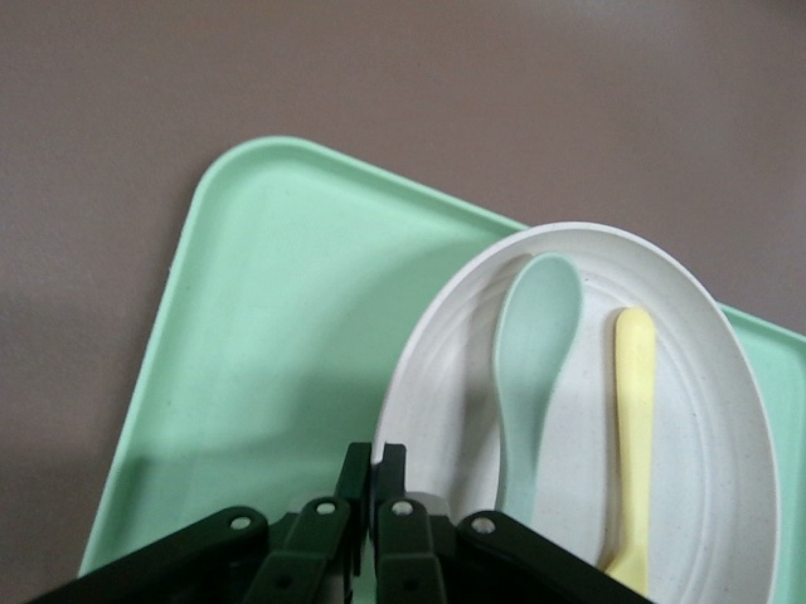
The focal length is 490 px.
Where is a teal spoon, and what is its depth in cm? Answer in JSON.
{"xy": [542, 313], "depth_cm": 17.5}
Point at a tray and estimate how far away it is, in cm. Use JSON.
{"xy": [315, 254], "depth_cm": 18.9}
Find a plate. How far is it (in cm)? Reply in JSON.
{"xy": [714, 481], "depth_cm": 20.6}
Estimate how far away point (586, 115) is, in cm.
25.2
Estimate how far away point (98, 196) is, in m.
0.17
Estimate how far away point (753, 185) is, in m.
0.30
